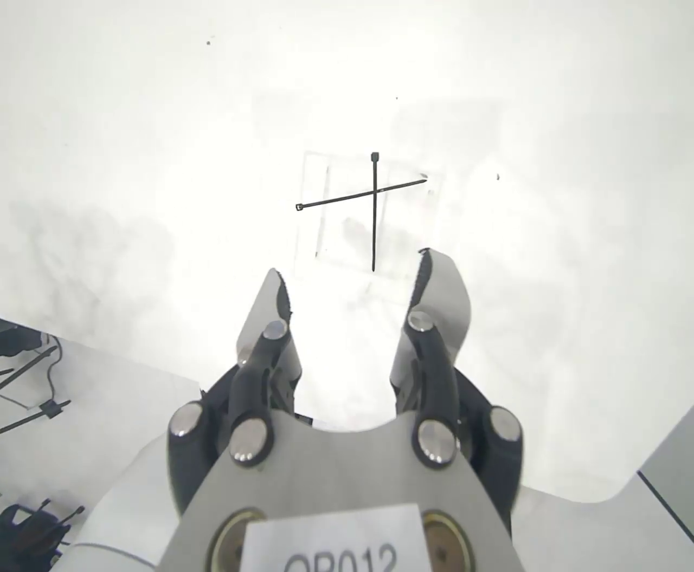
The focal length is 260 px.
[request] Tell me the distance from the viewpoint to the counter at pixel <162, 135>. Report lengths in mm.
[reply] From the lens, the counter at pixel <162, 135> is about 222 millimeters away.
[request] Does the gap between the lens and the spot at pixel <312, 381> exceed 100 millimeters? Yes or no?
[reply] yes
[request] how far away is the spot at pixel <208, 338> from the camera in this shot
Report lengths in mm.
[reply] Measured from the camera, the spot at pixel <208, 338> is 288 millimeters away.
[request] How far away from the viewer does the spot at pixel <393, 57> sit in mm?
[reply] From the lens, the spot at pixel <393, 57> is about 167 millimeters away.
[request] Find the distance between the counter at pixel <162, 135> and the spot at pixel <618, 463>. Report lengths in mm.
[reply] As the crow flies, the counter at pixel <162, 135> to the spot at pixel <618, 463> is 519 millimeters.
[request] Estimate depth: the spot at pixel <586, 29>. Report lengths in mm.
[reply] The distance between the lens and the spot at pixel <586, 29> is 143 millimeters.
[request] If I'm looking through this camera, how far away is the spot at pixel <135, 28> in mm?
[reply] By my estimate, the spot at pixel <135, 28> is 196 millimeters from the camera.
